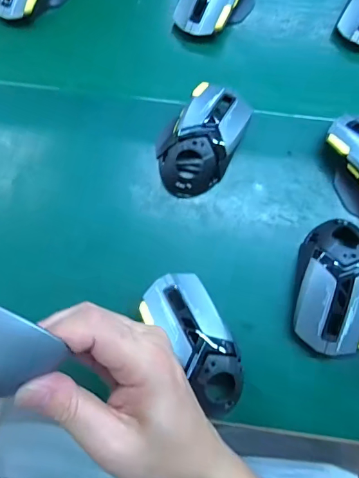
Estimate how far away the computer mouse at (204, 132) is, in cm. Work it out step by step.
Edges: (225, 88), (173, 196)
True span ≈ 11.8 cm
Span in pixels = √((225 - 173)² + (196 - 88)²) = 120 px
Focal length ≈ 400 px
Distance from the camera = focal length × true span / span in pixels = 400 × 11.8 / 120 = 39.3 cm
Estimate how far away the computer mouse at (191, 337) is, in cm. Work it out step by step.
Edges: (156, 280), (238, 400)
True span ≈ 12.4 cm
Span in pixels = √((238 - 156)² + (400 - 280)²) = 145 px
Distance from the camera = focal length × true span / span in pixels = 400 × 12.4 / 145 = 34.2 cm
